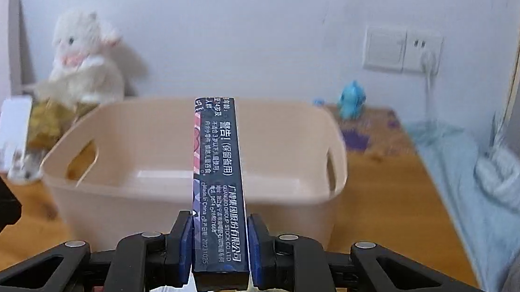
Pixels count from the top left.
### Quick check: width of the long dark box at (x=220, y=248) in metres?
0.020

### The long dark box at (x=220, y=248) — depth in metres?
0.122

